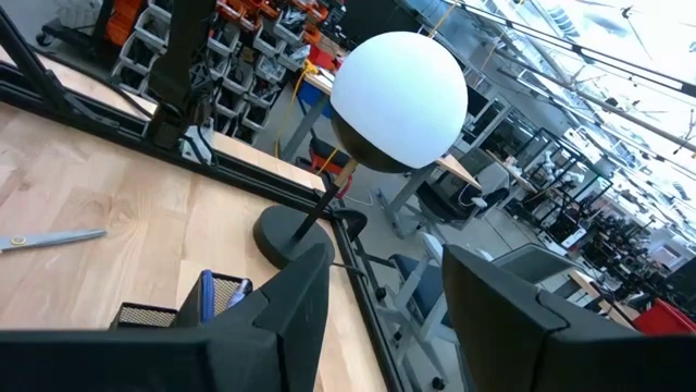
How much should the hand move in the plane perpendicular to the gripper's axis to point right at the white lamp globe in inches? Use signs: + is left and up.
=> (-2.1, 0.5)
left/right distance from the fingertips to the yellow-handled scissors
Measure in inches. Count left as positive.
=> 13.7
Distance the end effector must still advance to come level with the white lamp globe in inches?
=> 14.5
